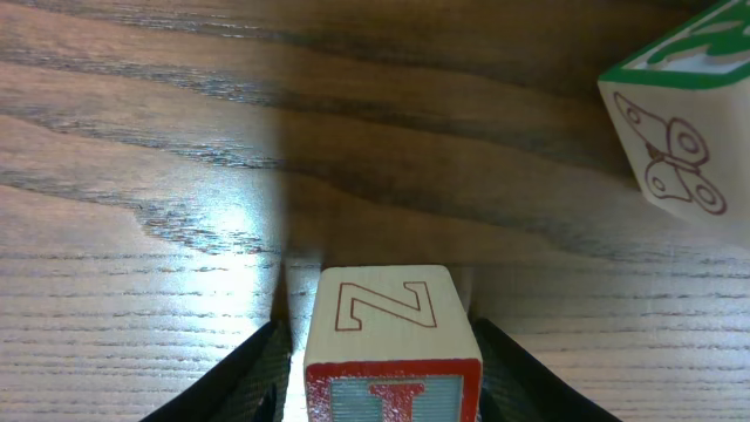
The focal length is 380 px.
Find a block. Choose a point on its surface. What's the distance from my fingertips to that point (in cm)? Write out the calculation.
Where the fingertips would meet: pixel (370, 348), depth ≈ 9.5 cm
Block: pixel (391, 353), depth ≈ 6.2 cm
Ahead = object depth - fingertip depth = 6.2 - 9.5 = -3.3 cm
Right of the fingertips ≈ 0.4 cm
Down from the fingertips ≈ -1.1 cm
Total distance = √(ahead² + right² + down²) = √((-3.3)² + 0.4² + (-1.1)²) = 3.5 cm
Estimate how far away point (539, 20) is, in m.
0.071
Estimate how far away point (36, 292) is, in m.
0.090
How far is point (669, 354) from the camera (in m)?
0.102
